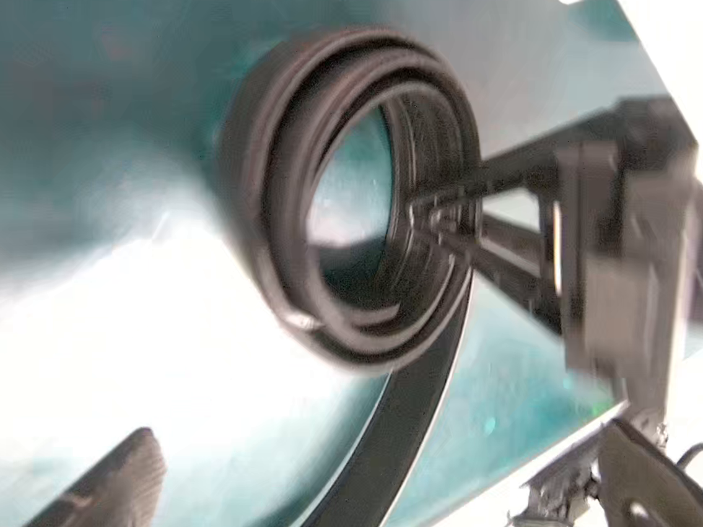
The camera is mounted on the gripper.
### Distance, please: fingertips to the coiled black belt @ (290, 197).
Looks like 3in.

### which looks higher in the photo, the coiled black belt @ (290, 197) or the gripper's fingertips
In the photo, the coiled black belt @ (290, 197) appears higher than the gripper's fingertips.

